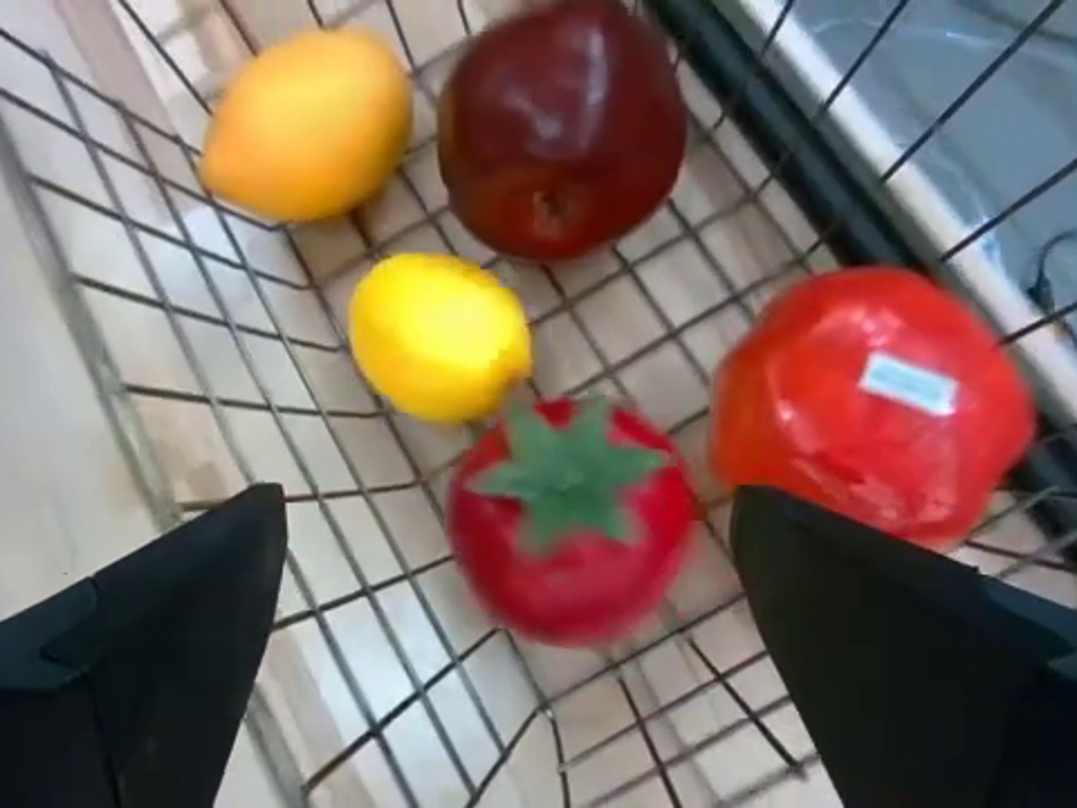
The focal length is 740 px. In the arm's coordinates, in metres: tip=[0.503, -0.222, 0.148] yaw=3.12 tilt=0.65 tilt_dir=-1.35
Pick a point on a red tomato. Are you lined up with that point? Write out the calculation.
Red tomato: pixel (573, 521)
Spot straight below the gripper: (558, 556)
Gap right in the image ≈ 0.004 m
Gap up in the image ≈ 0.008 m
Image right, in the arm's axes = (cos(yaw), sin(yaw)) = (cos(3.12), sin(3.12)) = (-1.000, 0.022)
Image up, in the arm's axes = (-sin(yaw), cos(yaw)) = (-0.022, -1.000)
Move = gap right × image right + gap up × image up = 0.004 × (-1.000, 0.022) + 0.008 × (-0.022, -1.000) = (-0.004, -0.008) m
Target = tip + move = (0.503, -0.222) + (-0.004, -0.008) = (0.499, -0.230) m
Length of the move = √((-0.004)² + (-0.008)²) = 0.009 m
Lined up (within 0.02 m)? 0.009 < 0.02, so yes
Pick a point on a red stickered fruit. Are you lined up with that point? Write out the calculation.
Red stickered fruit: pixel (876, 405)
Spot straight below the gripper: (558, 556)
Gap right in the image ≈ 0.078 m
Gap up in the image ≈ 0.036 m
Image right, in the arm's axes = (cos(yaw), sin(yaw)) = (cos(3.12), sin(3.12)) = (-1.000, 0.022)
Image up, in the arm's axes = (-sin(yaw), cos(yaw)) = (-0.022, -1.000)
Move = gap right × image right + gap up × image up = 0.078 × (-1.000, 0.022) + 0.036 × (-0.022, -1.000) = (-0.079, -0.034) m
Target = tip + move = (0.503, -0.222) + (-0.079, -0.034) = (0.424, -0.256) m
Length of the move = √((-0.079)² + (-0.034)²) = 0.086 m
Lined up (within 0.02 m)? 0.086 ≥ 0.02, so no
